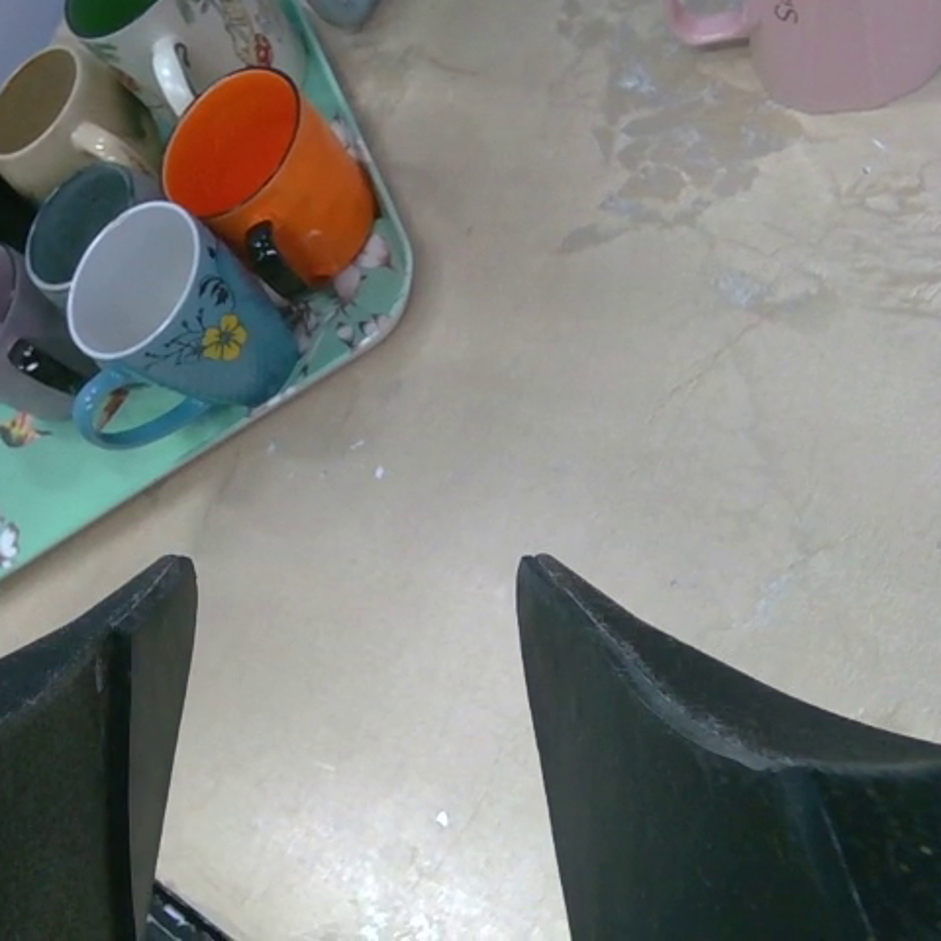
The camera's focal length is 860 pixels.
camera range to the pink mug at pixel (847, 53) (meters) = 0.340
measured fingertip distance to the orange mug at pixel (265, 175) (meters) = 0.333
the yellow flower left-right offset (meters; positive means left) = 0.065
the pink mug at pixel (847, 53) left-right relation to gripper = right
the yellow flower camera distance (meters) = 0.405
